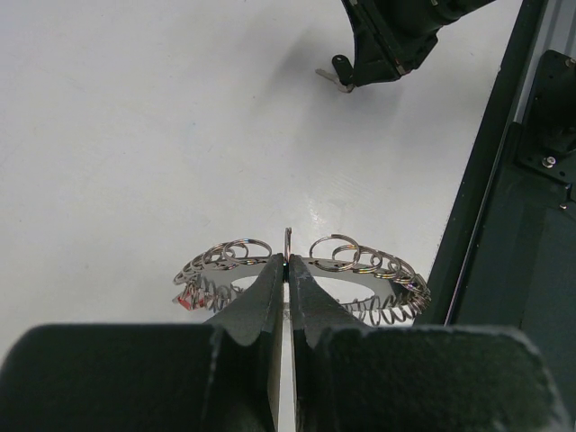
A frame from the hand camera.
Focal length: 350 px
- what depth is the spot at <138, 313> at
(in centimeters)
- Looks like 31.9 cm.
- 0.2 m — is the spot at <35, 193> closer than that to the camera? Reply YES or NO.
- NO
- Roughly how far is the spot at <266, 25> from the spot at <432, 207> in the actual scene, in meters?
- Around 0.308 m.
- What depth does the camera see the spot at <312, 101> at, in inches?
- Roughly 16.4 in from the viewpoint.
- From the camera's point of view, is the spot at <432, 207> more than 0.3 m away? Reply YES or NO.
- YES
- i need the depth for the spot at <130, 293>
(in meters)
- Close to 0.324 m.
